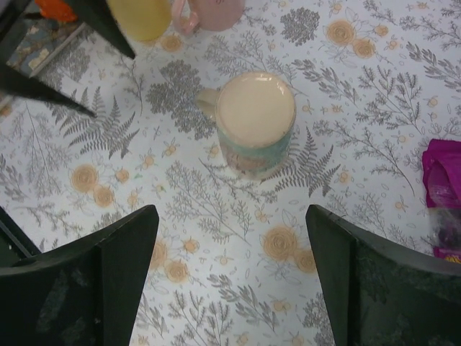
Query: Given the purple packet at (446, 187), is the yellow mug at (144, 14) down or up from it in the picture?
[a] up
[b] down
Result: a
Query: To reach the purple packet at (446, 187), which way would the yellow mug at (144, 14) need to slide across the image, right or left?
[a] right
[b] left
Result: a
